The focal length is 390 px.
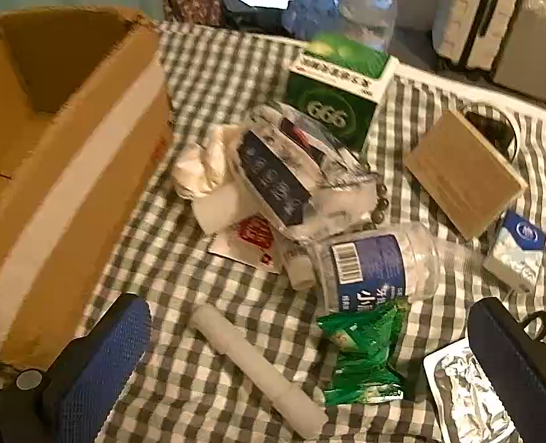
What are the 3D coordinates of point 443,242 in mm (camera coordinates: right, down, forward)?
(139, 19, 294)

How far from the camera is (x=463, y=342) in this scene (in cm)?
23.7

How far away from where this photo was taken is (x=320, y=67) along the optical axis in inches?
12.44

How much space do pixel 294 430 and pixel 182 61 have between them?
382mm

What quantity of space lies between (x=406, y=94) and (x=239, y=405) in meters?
0.337

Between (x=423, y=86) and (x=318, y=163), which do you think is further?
(x=423, y=86)

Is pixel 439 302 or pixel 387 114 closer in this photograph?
pixel 439 302

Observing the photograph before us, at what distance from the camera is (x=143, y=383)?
0.765 ft

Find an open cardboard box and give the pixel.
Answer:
[10, 186]

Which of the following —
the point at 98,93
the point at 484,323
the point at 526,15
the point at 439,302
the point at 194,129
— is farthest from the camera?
the point at 526,15

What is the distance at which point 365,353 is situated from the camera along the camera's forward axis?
0.775ft

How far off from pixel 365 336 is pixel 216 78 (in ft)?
0.975

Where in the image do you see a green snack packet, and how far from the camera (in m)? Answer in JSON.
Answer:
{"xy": [367, 354], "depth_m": 0.236}

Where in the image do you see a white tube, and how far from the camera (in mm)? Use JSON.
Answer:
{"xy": [254, 366], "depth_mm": 237}

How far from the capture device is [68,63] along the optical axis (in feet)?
1.057

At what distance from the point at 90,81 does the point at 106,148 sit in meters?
0.046

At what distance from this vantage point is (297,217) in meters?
0.257

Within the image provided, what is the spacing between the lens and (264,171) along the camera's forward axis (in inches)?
10.93

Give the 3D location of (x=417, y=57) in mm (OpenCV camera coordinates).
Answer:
(571, -653, 1355)

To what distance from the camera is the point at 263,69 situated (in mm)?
384
